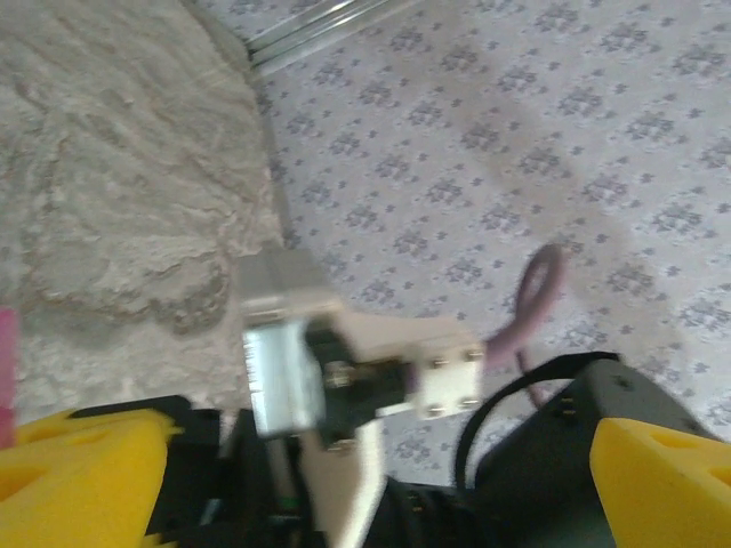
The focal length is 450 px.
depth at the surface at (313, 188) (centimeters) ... 70
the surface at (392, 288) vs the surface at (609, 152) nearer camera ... surface at (609, 152)
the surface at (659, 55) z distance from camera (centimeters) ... 53
